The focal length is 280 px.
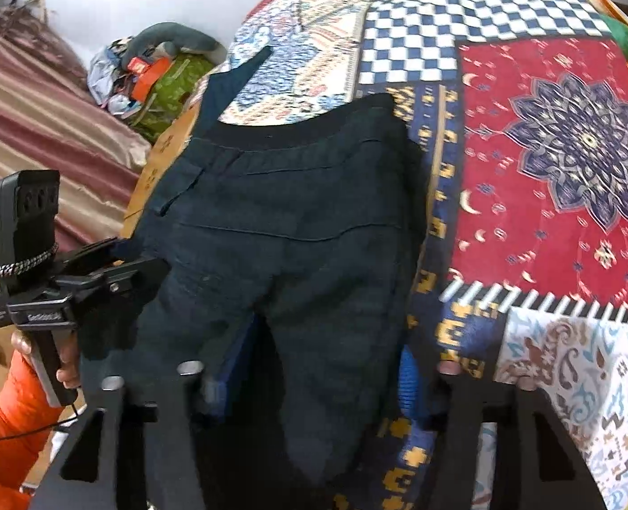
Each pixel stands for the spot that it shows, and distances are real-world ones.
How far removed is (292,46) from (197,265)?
272 mm

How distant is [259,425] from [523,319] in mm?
127

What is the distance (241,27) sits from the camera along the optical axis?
1.643 ft

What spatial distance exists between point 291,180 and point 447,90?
14.2 cm

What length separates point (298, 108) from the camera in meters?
0.230

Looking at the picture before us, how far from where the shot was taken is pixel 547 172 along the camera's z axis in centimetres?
11.2

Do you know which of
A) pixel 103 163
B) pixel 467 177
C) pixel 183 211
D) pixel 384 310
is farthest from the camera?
pixel 103 163

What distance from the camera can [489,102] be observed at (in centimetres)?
14.4

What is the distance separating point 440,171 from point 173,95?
1.595 m

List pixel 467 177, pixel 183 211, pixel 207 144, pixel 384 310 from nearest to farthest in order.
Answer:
1. pixel 384 310
2. pixel 467 177
3. pixel 183 211
4. pixel 207 144

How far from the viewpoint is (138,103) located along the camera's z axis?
3.876ft

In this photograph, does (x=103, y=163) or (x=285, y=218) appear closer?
(x=285, y=218)

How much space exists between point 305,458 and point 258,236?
108 mm

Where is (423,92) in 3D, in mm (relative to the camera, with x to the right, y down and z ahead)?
(85, -125, 176)

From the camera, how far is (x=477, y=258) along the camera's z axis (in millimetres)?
122

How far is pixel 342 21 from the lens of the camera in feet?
0.720

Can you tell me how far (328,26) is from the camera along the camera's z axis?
22.9cm

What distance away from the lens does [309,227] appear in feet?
0.434

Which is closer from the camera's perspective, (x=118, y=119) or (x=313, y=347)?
(x=313, y=347)

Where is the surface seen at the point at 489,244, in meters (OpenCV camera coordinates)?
(0.090, -0.005, 0.122)

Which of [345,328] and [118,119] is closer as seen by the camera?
[345,328]

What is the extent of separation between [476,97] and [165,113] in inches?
66.62

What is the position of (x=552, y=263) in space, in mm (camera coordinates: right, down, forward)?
(120, 5, 101)
